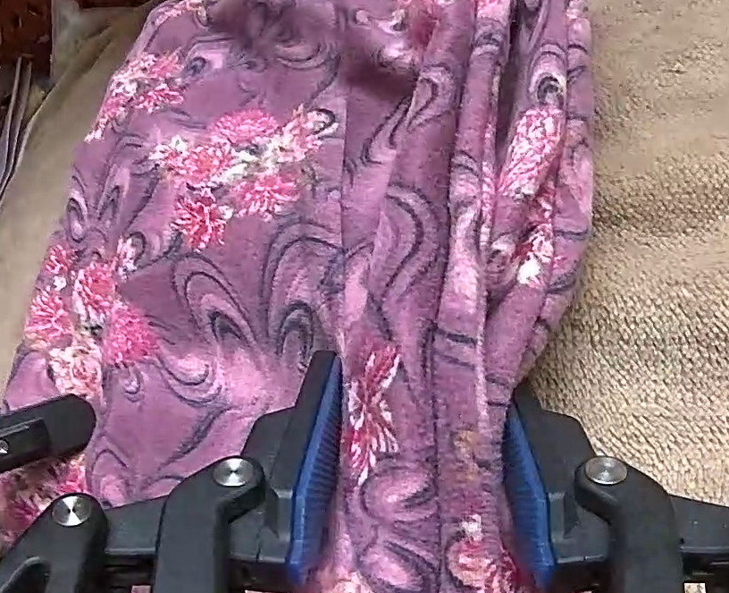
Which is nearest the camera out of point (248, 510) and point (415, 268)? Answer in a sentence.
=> Checking point (248, 510) against point (415, 268), the one with less depth is point (248, 510).
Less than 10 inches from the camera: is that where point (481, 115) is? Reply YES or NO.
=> YES
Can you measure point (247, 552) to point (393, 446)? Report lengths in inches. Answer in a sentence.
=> The straight-line distance between point (247, 552) and point (393, 446) is 1.4 inches.
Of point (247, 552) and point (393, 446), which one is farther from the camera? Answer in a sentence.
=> Of point (393, 446) and point (247, 552), the one with the larger depth is point (393, 446).
